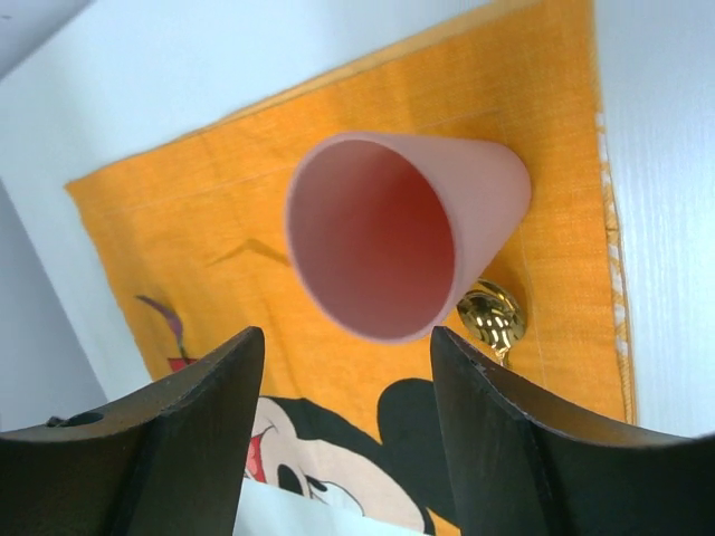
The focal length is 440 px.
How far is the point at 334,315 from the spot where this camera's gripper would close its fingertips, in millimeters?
49

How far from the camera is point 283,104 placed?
1.056ft

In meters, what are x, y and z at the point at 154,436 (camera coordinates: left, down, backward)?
(0.031, 0.025, -0.066)

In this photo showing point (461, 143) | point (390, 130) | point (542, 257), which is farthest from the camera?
point (390, 130)

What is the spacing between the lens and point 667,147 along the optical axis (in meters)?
0.216

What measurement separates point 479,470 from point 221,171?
34.7 centimetres

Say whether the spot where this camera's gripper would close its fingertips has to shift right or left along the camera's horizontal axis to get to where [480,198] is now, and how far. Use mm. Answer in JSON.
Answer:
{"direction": "right", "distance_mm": 55}

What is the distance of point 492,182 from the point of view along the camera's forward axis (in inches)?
7.84

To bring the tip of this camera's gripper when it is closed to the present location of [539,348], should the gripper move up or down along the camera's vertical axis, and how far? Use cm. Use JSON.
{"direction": "down", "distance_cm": 3.1}

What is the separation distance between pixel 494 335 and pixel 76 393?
0.758 m

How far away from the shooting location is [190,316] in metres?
0.491

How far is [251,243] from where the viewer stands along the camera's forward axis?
39.4 cm

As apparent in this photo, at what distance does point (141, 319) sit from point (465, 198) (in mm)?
508

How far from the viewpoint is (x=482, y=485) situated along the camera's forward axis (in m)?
0.091

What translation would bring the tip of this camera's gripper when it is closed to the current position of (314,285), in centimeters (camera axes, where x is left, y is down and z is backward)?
(1.6, -1.4, -5.2)

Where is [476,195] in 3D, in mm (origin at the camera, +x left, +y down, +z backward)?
(-49, -31, -179)

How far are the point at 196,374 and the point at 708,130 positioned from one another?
0.809ft

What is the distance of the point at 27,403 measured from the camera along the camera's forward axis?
695mm

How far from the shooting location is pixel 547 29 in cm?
22.3

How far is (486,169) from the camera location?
201 millimetres

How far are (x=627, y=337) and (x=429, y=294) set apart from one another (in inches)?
5.45

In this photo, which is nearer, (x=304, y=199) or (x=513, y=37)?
(x=304, y=199)

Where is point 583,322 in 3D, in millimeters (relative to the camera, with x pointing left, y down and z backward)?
(-139, 31, -268)

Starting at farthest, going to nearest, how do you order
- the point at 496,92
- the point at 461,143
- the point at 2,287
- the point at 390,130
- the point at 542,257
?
the point at 2,287 > the point at 390,130 > the point at 542,257 > the point at 496,92 > the point at 461,143

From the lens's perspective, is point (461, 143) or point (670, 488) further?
point (461, 143)

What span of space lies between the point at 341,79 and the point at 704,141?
207 millimetres

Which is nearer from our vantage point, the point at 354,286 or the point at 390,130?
the point at 354,286
